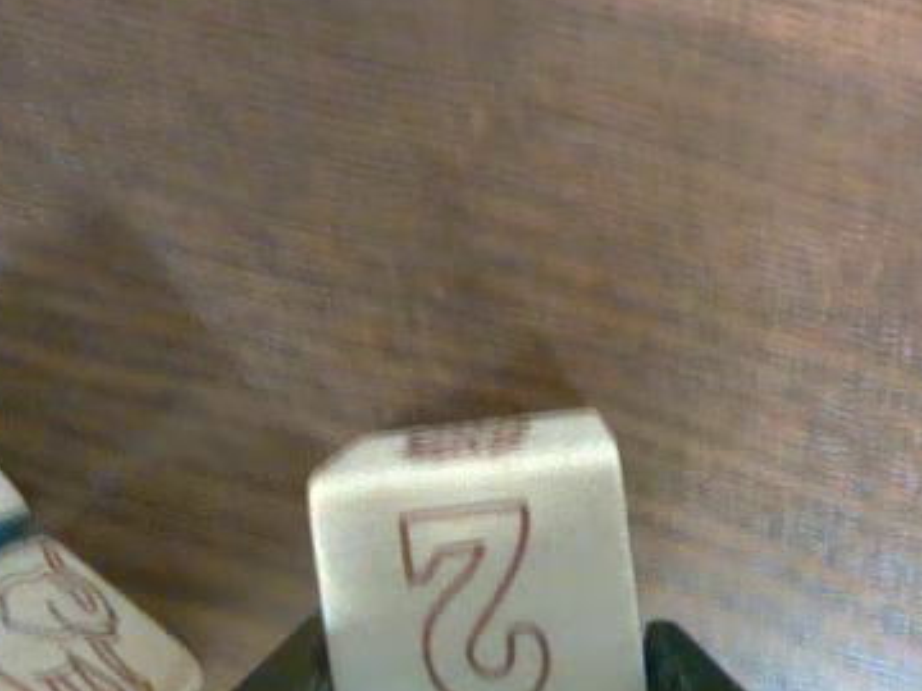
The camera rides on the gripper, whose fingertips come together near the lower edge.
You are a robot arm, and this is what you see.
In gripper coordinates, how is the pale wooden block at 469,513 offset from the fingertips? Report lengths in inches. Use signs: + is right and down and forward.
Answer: -0.1, -0.9, -0.2
